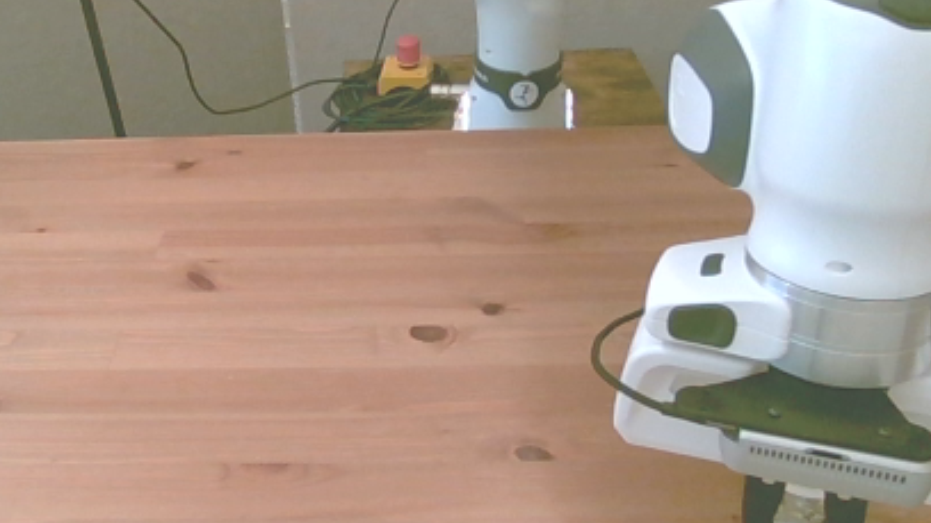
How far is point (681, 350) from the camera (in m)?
0.44
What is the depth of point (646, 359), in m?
0.46
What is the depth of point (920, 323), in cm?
38.5
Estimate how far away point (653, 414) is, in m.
0.47
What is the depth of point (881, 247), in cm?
37.2
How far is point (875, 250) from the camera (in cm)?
37.3
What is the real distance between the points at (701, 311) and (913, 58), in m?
0.14
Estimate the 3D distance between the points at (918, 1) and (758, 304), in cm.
14.3
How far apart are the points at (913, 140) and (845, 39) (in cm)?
4.7
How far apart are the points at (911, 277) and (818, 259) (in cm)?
3.6
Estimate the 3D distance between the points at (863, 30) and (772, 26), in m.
0.05
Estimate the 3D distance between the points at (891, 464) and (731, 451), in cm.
7.2
